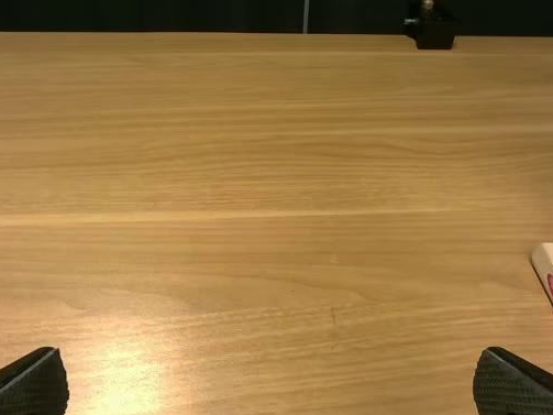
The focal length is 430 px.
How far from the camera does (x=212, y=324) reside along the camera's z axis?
0.783ft

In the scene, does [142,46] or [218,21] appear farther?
[218,21]

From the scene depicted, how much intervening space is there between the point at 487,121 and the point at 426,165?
11.4cm

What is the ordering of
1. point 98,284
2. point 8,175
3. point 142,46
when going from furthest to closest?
point 142,46
point 8,175
point 98,284

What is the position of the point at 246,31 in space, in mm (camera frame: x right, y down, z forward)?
(-40, -235, 582)

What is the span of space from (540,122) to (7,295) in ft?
1.577

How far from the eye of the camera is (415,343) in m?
0.237

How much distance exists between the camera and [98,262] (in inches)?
10.51

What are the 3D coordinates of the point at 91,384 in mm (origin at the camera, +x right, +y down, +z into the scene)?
(-92, 89, 207)

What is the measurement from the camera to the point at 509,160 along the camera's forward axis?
0.381 metres

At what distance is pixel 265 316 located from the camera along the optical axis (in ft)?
0.803

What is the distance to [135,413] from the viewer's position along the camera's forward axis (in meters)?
0.198

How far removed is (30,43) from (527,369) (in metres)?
0.603

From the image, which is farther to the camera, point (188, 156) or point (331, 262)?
point (188, 156)

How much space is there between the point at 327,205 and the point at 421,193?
7.8cm

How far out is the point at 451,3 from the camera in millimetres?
591

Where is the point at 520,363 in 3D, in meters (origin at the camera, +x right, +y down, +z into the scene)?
(0.043, 0.027, 0.075)

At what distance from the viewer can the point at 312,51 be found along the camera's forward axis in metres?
0.538

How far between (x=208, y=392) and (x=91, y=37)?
48.9cm

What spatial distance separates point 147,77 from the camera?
1.514 ft

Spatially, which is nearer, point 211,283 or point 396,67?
point 211,283

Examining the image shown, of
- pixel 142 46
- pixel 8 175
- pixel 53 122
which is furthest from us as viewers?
pixel 142 46

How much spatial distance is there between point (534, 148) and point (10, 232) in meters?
0.436
